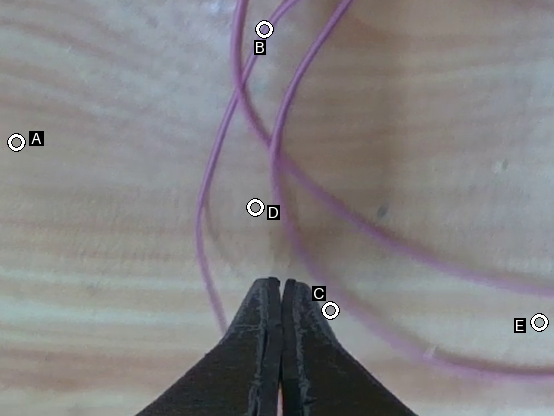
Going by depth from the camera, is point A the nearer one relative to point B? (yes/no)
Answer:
No.
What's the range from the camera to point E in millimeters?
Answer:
Point E sits about 155 mm away.
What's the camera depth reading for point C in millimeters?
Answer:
Maybe 162 mm.
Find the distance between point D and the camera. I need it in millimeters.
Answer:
151 mm.
